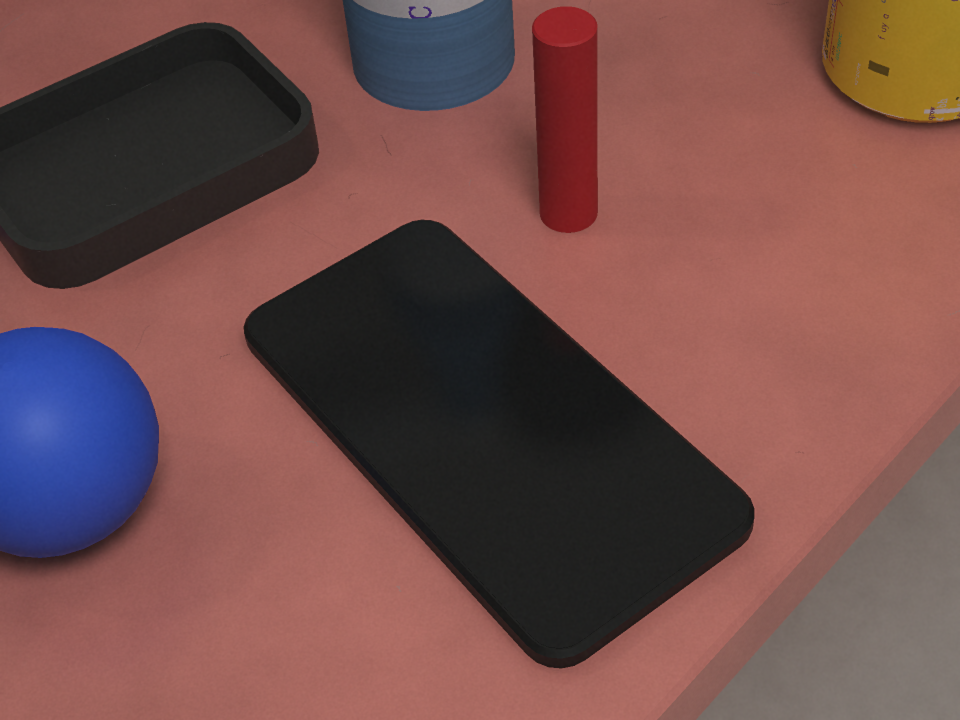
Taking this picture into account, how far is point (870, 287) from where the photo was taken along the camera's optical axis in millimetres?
471

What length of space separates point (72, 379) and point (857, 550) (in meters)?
0.996

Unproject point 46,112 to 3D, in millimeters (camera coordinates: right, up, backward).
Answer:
(-153, 87, -536)

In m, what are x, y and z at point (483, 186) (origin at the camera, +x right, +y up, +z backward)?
(0.001, 0.059, -0.512)

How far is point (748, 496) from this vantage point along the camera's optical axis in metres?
0.414

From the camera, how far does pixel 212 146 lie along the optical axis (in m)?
0.529

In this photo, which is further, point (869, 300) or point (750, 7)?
point (750, 7)

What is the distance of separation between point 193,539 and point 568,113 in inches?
6.57

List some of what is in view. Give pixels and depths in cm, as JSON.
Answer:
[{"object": "tray", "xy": [146, 152], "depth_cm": 52.9}, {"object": "cylinder", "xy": [566, 117], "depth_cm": 45.8}]

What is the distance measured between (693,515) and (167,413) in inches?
6.30

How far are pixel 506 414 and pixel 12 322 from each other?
16.6cm

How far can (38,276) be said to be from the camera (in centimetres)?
49.0

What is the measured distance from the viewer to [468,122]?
534mm

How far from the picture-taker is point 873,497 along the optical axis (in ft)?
1.427

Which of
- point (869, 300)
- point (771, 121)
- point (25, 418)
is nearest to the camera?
point (25, 418)

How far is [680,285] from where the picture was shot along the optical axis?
47.7cm

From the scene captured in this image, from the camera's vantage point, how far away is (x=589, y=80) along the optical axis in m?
0.451

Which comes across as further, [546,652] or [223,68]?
[223,68]
